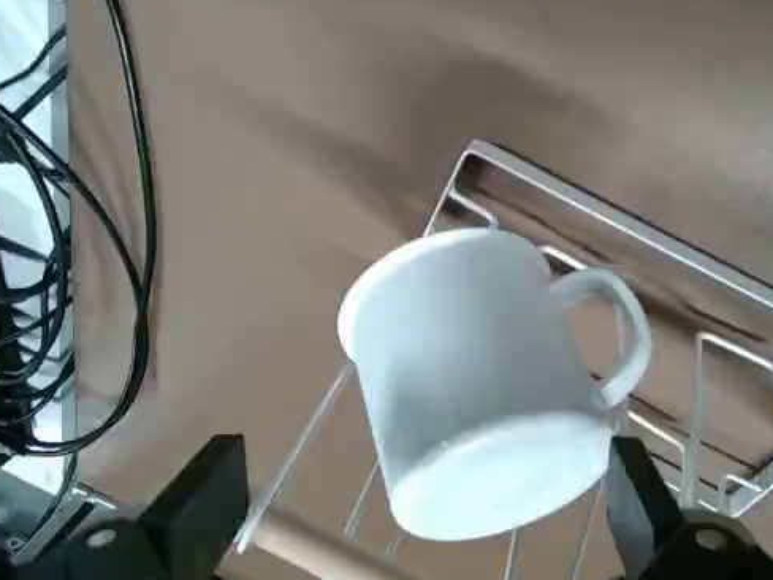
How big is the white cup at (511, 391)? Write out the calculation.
True size ~ 8.9 cm
Opposite edges: (463, 229), (548, 514)
Size in pixels = sqrt((548 - 463)**2 + (514 - 229)**2) = 297 px
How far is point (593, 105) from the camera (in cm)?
26.4
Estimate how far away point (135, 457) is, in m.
0.506
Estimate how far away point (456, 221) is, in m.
0.310
